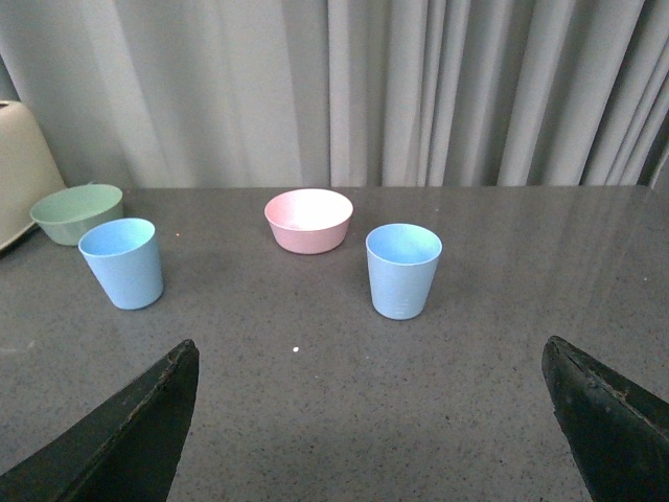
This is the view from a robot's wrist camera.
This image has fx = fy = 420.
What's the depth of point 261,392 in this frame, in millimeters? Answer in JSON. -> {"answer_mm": 369}
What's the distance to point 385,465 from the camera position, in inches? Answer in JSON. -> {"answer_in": 12.3}
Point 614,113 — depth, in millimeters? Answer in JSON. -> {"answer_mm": 650}
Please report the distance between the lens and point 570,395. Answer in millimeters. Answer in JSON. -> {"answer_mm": 89}
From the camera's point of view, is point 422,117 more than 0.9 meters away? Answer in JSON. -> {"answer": false}
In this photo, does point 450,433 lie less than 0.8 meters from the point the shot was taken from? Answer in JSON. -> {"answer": true}
